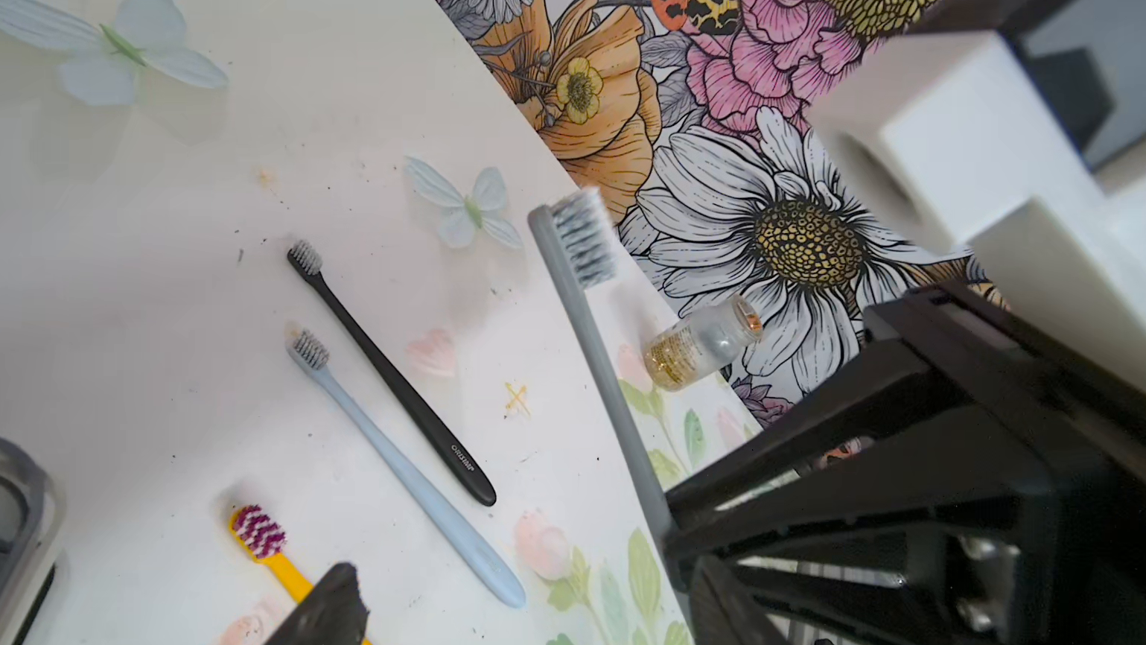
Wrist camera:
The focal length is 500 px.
[request] How much is the width of the small bottle (centimetres)?
[reply] About 5.0 cm
[request] What's the span of the small bottle along its longest direction (centimetres)?
[reply] About 10.2 cm
[request] Which one is deeper in the image, the yellow toothbrush at (255, 529) or the small bottle?
[reply] The small bottle
